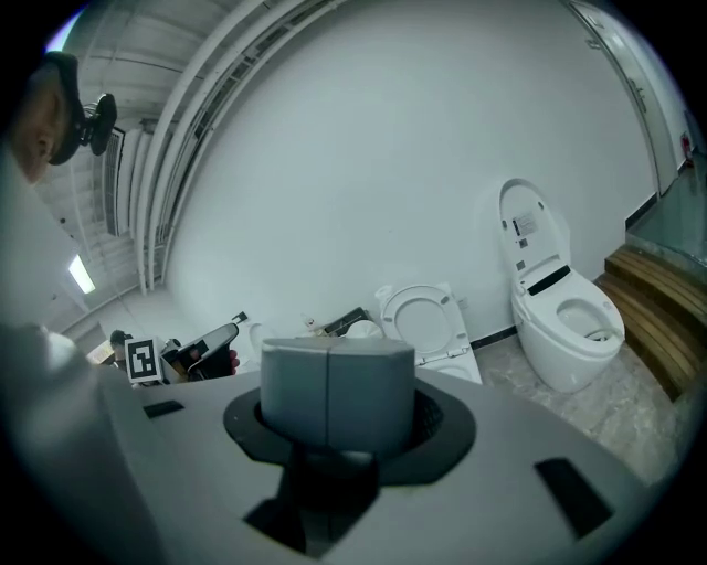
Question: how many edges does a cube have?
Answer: a cube has 12 edges.

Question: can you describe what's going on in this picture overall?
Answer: it's a wide fisheye view of a white-walled room with toilets lined up along the wall, a couple of them with their lids up. part of a grey device fills the bottom of the view, and there are pipes running along the ceiling. someone's head is partly visible at the left edge.

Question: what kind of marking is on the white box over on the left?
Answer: a black and white square marker

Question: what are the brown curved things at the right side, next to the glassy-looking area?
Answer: wooden steps

Question: Depth difference? the spot at column 465, row 306 vs. the toilet located at column 425, row 322. Measure in centimeters. Tell me briefly.
Answer: Roughly 20.2 centimeters.

Question: what depth is the spot at column 458, row 361 at
Measure in centimeters. Tell me briefly.
Answer: Looks like 67.2 centimeters.

